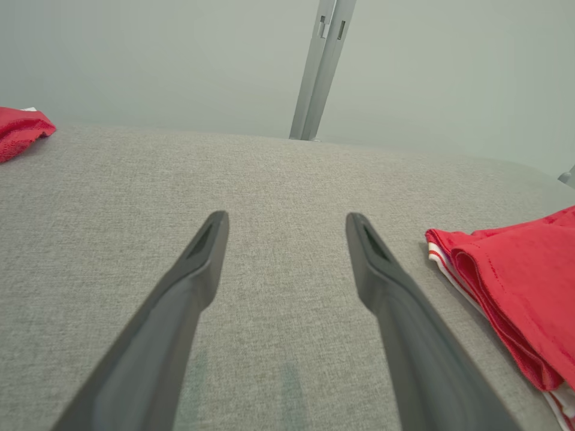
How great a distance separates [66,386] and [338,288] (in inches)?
6.10

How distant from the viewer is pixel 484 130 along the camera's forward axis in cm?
83.4

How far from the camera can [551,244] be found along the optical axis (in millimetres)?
228

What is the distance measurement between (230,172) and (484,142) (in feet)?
2.88

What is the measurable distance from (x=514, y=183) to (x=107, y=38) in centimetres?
72.4

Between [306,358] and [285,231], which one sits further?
[285,231]

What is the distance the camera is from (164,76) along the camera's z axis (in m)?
0.56

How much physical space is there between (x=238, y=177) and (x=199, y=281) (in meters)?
0.21

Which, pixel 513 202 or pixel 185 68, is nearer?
pixel 513 202

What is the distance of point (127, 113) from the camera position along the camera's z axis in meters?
0.59

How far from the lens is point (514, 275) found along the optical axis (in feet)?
0.70

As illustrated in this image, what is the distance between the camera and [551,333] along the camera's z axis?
0.612 ft

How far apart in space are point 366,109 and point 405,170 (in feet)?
1.30

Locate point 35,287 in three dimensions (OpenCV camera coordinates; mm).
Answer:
(-139, 40, 152)

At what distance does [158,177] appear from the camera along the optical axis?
25.2cm

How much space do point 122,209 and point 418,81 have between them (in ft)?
2.40

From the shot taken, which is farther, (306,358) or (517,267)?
(517,267)

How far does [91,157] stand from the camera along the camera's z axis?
0.839 feet

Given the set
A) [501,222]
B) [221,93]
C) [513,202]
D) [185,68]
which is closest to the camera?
[501,222]

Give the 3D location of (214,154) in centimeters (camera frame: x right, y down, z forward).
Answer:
(-7.9, -6.6, 30.9)

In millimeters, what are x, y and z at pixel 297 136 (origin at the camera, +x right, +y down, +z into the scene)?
(26, -197, 718)

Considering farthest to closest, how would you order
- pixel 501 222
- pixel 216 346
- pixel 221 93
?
pixel 221 93 > pixel 501 222 > pixel 216 346

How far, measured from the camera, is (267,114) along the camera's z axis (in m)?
0.66
